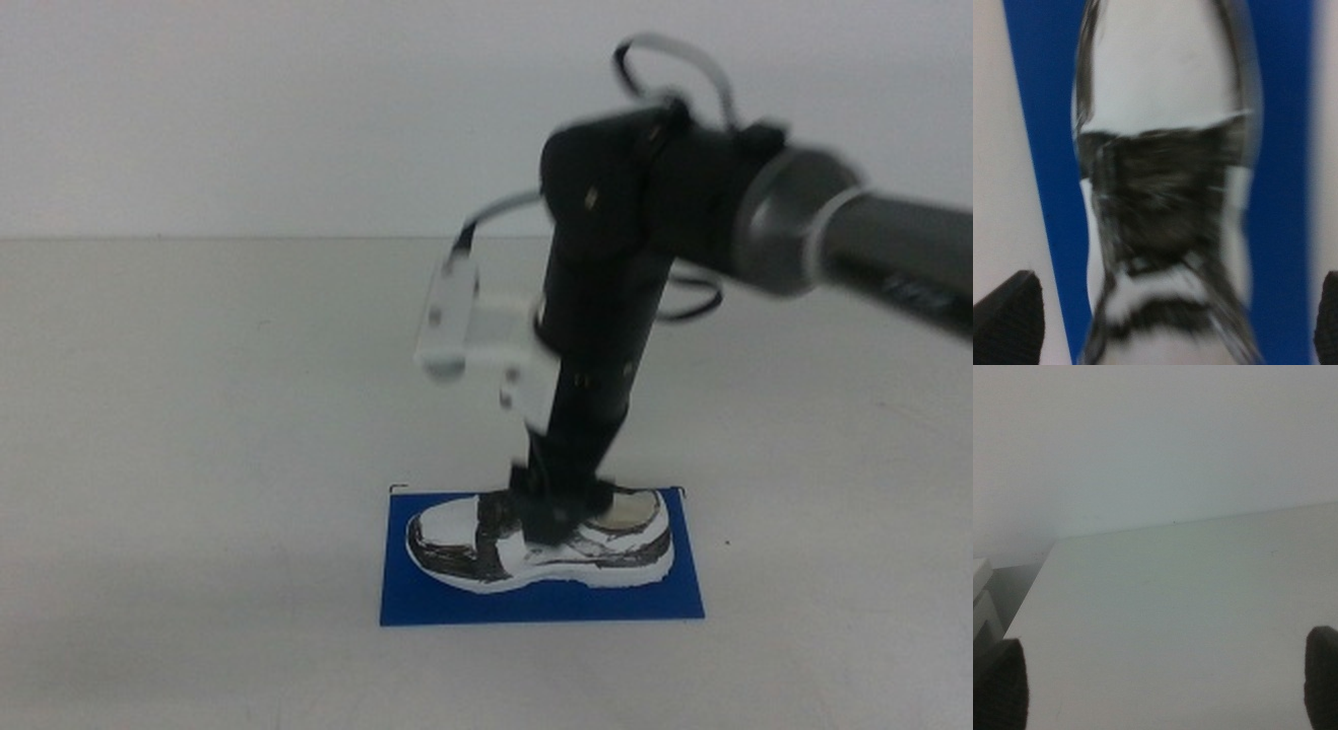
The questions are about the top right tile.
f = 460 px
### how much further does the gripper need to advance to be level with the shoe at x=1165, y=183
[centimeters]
1.6 cm

